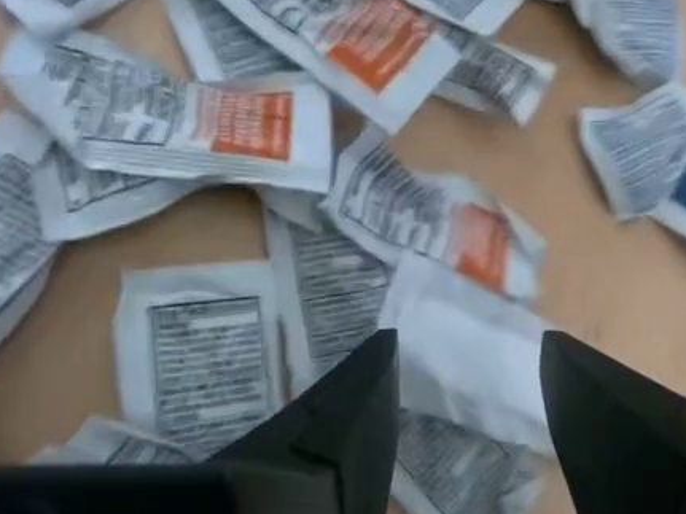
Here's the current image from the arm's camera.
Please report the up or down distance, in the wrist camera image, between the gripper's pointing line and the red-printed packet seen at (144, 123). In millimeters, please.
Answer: up 48 millimeters
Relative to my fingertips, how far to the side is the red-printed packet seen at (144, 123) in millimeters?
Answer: left 63 millimeters
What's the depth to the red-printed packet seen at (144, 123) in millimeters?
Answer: 100 millimeters
